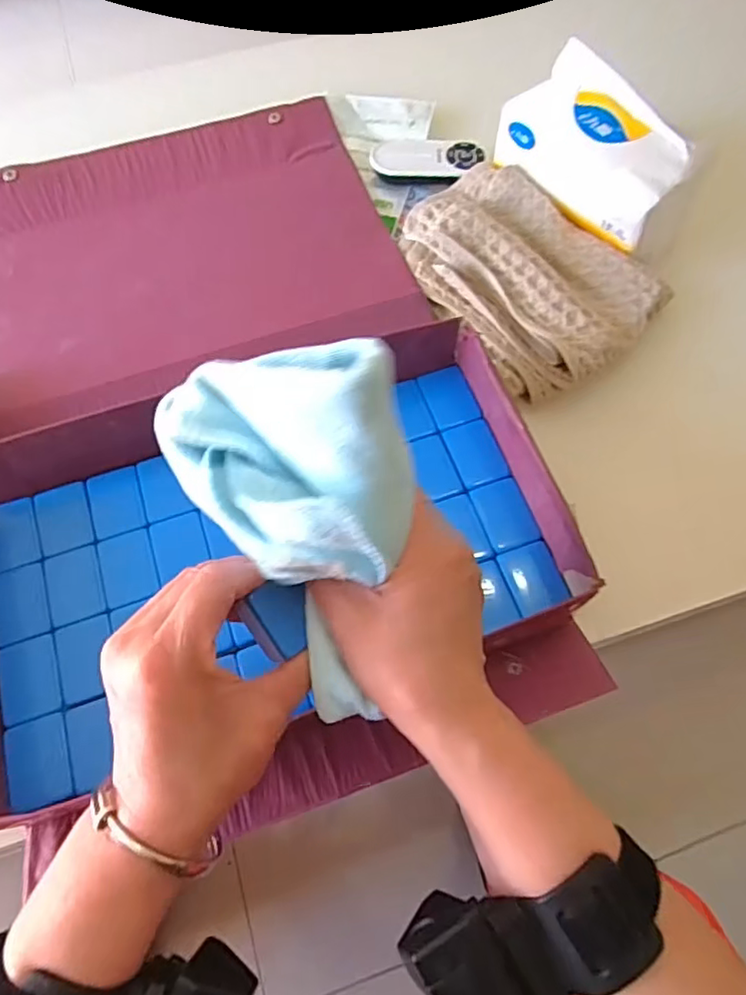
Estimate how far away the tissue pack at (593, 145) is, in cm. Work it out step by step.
Endpoints: (517, 95), (660, 201)
Physical size ≈ 14.9 cm
Apparent size = √((660 − 517)² + (201 − 95)²) = 178 px
Focal length ≈ 590 px
Depth = focal length × physical size ÷ apparent size = 590 × 14.9 ÷ 178 = 49.4 cm
